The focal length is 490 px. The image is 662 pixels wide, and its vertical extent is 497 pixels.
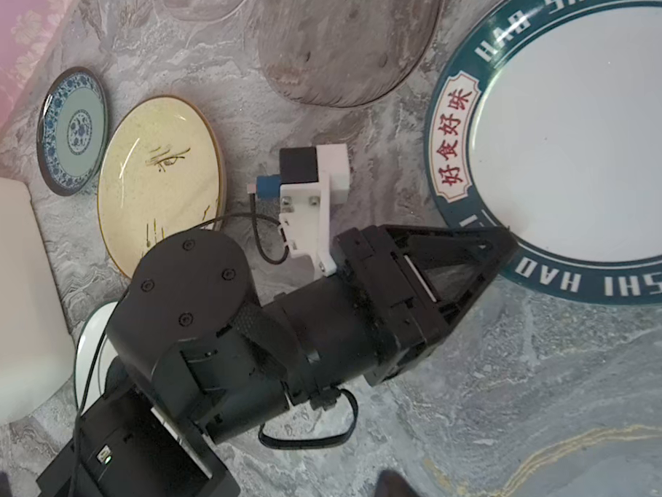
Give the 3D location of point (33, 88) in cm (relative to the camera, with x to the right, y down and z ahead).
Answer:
(-41.9, -21.5, 60.8)

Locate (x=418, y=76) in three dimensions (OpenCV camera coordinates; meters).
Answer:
(0.058, -0.115, 0.380)

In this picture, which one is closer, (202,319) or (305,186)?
(202,319)

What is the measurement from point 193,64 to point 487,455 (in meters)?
0.390

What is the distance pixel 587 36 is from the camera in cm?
33.5

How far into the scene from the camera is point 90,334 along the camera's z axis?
0.522 m

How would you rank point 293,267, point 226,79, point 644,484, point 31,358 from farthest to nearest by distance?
point 31,358 → point 226,79 → point 293,267 → point 644,484

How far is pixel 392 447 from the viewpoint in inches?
15.16

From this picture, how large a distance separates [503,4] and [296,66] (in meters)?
0.153

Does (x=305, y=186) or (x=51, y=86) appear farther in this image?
(x=51, y=86)

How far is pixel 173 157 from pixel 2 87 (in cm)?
38.3

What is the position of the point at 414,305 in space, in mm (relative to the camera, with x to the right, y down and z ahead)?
(38, 26, 275)

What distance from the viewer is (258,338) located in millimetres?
225

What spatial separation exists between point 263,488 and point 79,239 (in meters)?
0.344

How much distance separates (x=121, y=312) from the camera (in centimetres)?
20.9

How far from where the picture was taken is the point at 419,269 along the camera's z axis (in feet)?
0.955

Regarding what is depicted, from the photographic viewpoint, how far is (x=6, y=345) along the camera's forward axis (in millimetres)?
484

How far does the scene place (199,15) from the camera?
469mm

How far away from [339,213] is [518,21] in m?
0.161

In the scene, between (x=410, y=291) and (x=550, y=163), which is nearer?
(x=410, y=291)

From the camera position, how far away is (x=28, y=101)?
0.612 metres

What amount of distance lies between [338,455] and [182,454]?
177 mm

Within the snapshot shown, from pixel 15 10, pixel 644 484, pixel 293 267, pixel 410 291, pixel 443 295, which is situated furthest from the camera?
pixel 15 10
